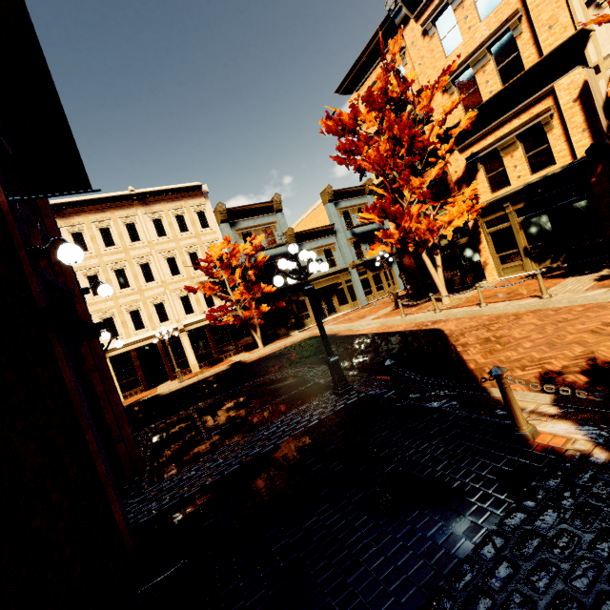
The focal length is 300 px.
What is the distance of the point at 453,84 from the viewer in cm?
1499

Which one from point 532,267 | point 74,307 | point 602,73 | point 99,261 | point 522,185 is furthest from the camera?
point 99,261

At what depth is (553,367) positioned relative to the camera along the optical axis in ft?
17.3

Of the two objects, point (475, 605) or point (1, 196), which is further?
point (1, 196)

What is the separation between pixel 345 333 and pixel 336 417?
434 inches

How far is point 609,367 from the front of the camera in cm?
468

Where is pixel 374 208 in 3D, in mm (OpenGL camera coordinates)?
(3287, 4602, -14508)

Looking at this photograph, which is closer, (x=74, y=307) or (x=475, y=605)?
(x=475, y=605)

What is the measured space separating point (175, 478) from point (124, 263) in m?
19.3

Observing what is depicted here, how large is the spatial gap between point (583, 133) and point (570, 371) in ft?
38.2

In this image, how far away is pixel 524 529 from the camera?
2.51m

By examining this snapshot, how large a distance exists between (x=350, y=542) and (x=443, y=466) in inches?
55.4

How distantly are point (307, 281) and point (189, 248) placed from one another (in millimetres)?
18529

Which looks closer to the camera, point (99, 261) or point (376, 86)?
point (376, 86)

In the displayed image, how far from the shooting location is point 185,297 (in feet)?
73.9

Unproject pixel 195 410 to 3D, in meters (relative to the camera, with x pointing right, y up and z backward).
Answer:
(-3.77, -3.63, -10.52)

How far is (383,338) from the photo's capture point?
1212 cm

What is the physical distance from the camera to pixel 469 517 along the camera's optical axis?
283 centimetres

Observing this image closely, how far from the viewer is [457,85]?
49.1 feet

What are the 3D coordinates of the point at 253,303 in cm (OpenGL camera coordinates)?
(-347, 10, -2038)

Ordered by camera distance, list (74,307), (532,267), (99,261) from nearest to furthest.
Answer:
(74,307)
(532,267)
(99,261)

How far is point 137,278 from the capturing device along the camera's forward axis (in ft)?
69.5

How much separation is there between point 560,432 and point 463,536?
5.93 ft
